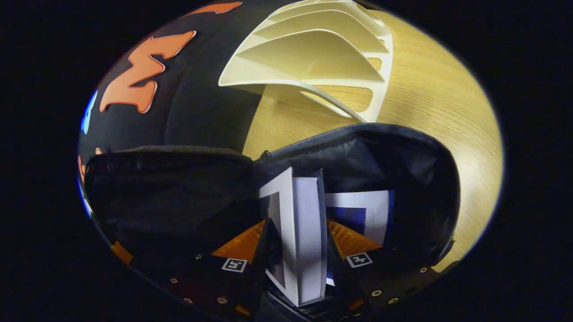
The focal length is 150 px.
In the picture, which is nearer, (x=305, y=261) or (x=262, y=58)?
(x=305, y=261)

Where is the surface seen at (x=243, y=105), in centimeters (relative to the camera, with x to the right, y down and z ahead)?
(-16.5, -25.1, 48.2)

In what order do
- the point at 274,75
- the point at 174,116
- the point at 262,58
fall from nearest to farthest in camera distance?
1. the point at 262,58
2. the point at 274,75
3. the point at 174,116

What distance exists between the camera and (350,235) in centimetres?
9.2

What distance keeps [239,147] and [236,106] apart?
0.19 meters

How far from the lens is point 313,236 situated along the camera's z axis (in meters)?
0.09

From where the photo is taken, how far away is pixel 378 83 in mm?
150

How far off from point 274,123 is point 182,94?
344 mm

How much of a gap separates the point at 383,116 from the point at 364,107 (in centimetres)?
3.7

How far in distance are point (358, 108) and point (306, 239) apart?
204 millimetres

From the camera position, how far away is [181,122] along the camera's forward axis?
0.37 metres

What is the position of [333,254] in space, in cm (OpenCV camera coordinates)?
(3.0, 6.7, 7.4)

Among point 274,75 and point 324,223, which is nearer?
point 324,223

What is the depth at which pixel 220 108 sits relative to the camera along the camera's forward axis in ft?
1.42

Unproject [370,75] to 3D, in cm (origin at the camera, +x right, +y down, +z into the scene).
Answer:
(12.8, -15.5, 15.2)

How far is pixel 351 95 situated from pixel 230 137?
1.525ft

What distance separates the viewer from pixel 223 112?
45.0cm

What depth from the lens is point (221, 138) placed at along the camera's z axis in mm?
498

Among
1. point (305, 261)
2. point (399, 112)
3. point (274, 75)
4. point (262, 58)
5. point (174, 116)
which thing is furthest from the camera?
point (174, 116)

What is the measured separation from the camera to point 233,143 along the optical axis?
0.54 metres

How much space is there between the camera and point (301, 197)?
0.10 meters

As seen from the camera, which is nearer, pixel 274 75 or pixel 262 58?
pixel 262 58

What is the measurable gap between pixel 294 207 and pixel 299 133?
0.23 metres
